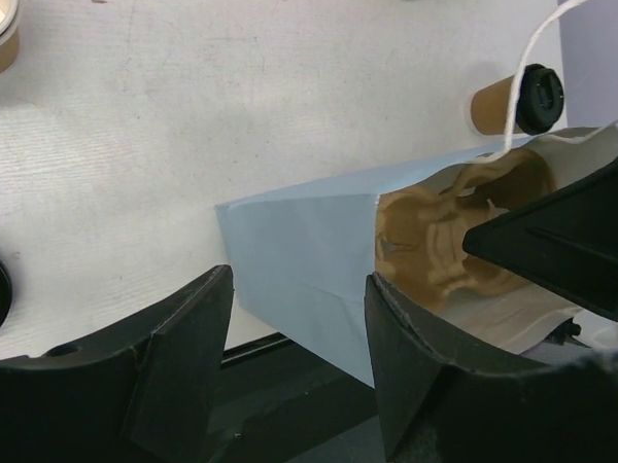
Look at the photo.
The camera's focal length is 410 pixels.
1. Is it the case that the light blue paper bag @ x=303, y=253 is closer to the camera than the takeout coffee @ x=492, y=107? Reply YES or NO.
YES
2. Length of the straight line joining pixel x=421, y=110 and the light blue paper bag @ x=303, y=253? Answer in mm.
roughly 369 mm
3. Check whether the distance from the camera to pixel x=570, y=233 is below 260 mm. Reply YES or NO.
YES
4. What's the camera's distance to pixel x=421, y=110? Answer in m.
About 0.537 m.
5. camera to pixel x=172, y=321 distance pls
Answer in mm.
Estimated at 92 mm.
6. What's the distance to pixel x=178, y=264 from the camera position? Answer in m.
It's roughly 0.397 m from the lens.
